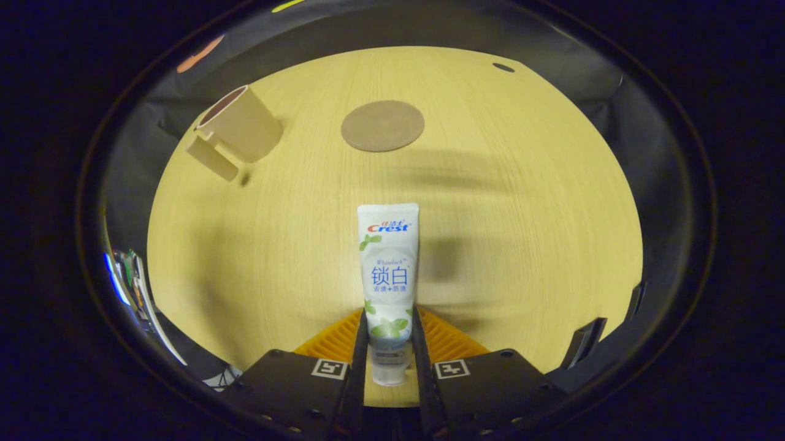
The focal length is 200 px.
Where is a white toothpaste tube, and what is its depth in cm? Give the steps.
Location: (394, 304)
Edges: (363, 294), (414, 294)
Span in the image = 414 - 363 = 51 px
Physical span ≈ 3.2 cm
Depth = focal length * physical span / span in the image = 200 * 3.2 / 51 = 12.5 cm
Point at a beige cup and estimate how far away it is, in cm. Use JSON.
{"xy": [252, 129], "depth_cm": 15.1}
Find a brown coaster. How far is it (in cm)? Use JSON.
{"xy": [382, 124], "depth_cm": 19.0}
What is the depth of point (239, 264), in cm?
16.7
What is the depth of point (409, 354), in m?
0.117
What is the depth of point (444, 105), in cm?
19.5
